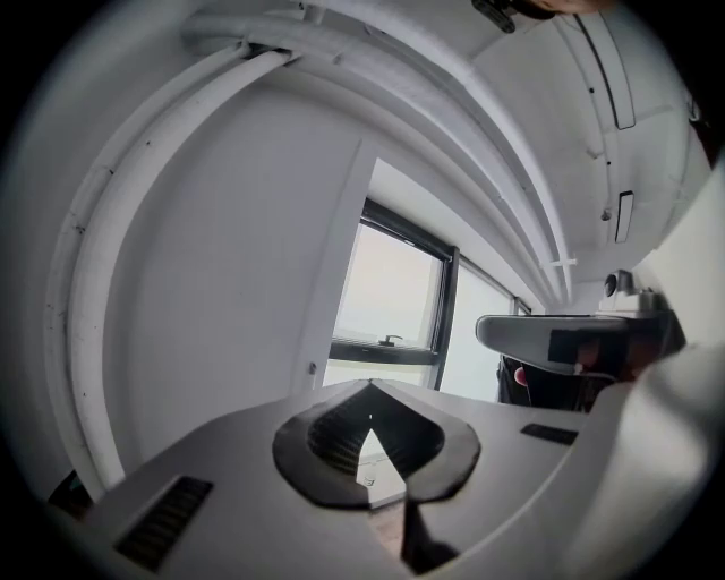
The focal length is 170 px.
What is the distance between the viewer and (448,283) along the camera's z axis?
1208mm

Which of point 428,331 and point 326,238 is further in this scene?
point 428,331

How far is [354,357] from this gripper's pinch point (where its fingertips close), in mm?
820

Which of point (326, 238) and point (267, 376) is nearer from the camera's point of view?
point (267, 376)

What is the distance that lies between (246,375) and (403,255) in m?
1.052

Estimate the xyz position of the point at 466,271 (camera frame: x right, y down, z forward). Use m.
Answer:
(0.955, -0.187, 1.457)

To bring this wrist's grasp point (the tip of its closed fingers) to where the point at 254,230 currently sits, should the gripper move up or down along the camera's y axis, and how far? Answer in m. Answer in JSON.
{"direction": "up", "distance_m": 0.240}

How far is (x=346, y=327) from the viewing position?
0.926m

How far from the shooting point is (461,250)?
130.7cm

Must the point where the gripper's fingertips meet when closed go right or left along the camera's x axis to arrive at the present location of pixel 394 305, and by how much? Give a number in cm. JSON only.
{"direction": "right", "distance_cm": 18.8}

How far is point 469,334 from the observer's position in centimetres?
142.7

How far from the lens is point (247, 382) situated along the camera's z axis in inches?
16.61

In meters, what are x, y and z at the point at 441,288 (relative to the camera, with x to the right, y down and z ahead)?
(0.587, -0.022, 1.233)

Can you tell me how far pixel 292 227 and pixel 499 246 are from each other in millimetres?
1480

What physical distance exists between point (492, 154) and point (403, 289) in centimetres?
93.1

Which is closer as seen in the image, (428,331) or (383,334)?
(383,334)

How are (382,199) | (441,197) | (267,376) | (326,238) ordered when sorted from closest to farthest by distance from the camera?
(267,376), (326,238), (441,197), (382,199)

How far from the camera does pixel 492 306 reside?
167.9cm

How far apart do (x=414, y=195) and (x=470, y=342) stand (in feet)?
4.528

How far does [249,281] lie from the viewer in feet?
1.473

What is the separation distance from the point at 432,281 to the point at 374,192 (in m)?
0.747

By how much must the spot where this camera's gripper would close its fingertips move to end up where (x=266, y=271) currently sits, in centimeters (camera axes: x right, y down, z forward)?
(-29.9, -11.3, 36.2)

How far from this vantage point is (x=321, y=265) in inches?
21.39

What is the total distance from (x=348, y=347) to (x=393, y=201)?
882 millimetres

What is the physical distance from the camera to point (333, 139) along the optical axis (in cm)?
58.4

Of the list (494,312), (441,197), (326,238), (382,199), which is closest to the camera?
(326,238)

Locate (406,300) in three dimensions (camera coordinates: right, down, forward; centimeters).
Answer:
(28.1, 6.4, 111.8)
